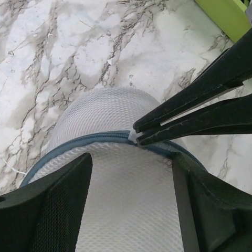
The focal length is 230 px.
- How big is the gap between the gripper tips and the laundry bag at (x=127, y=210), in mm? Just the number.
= 39
